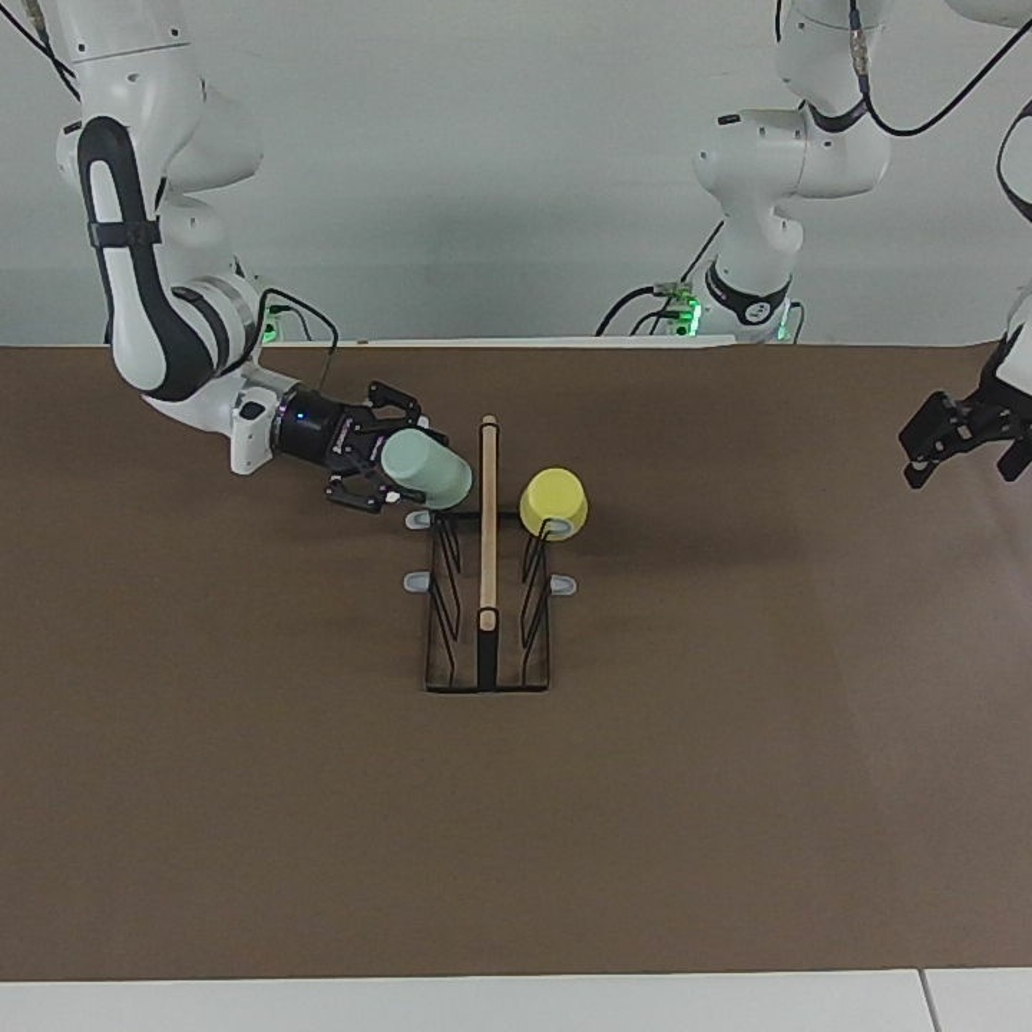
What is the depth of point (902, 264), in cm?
194.5
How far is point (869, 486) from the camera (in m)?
1.11
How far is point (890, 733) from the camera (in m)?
0.92
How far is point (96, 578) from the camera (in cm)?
101.7
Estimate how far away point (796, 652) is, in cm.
97.6
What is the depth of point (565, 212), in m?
1.80
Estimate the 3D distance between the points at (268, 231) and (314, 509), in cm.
95.7
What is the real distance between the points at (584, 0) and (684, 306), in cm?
54.5
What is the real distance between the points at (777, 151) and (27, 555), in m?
1.04
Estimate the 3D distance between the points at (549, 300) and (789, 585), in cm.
113.6
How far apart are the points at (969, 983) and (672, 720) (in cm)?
34.1
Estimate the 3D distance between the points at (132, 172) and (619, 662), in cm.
68.2
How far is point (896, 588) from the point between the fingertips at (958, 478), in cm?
26.5
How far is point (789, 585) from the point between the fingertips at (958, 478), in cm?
27.0
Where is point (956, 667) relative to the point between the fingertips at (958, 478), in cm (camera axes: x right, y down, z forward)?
9.3, 20.0, 17.5
